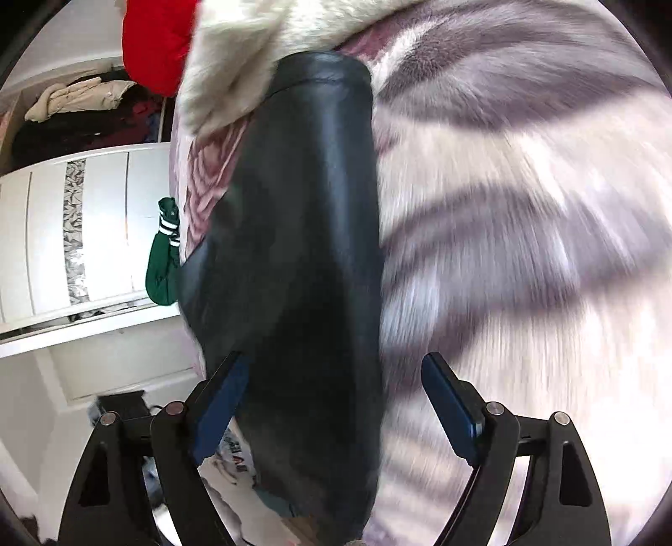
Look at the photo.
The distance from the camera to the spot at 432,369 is 9.7 cm.
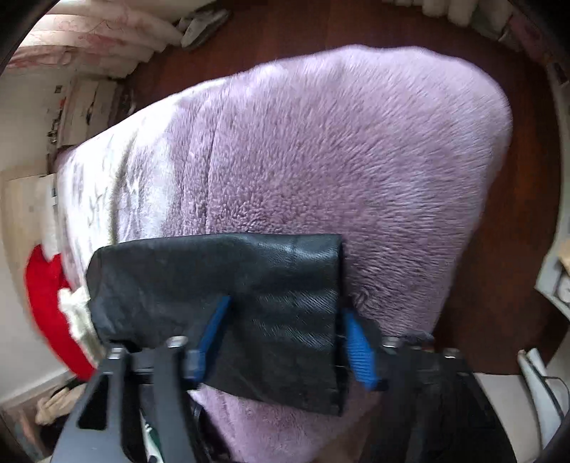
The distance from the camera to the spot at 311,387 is 11.3 cm.
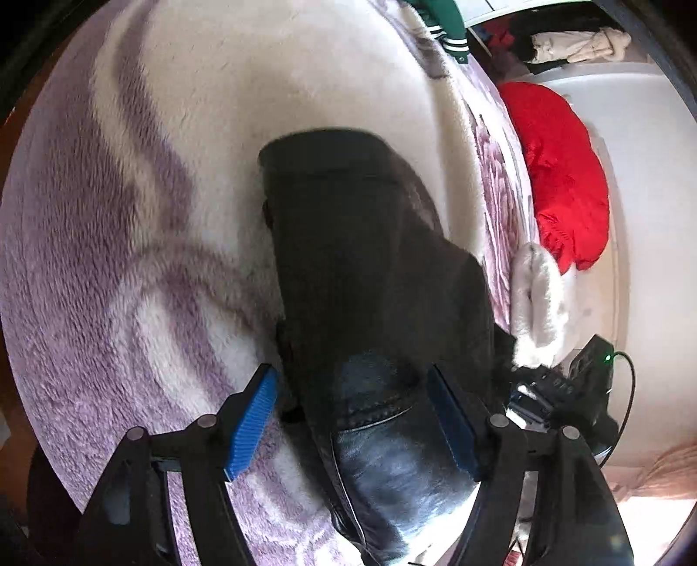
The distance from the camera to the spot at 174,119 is 9.0 cm.
